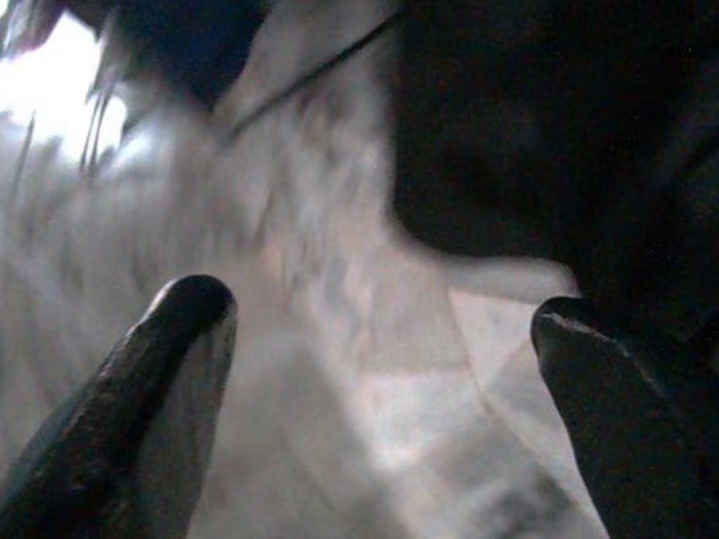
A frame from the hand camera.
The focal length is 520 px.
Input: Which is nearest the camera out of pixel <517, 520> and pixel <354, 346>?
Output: pixel <517, 520>
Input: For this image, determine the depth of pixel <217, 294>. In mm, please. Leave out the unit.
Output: 91
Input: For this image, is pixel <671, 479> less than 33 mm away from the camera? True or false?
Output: False.
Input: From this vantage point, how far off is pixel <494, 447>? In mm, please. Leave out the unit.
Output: 721
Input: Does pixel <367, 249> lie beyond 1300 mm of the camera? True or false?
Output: False.
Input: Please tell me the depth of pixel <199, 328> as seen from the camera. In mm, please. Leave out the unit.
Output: 80
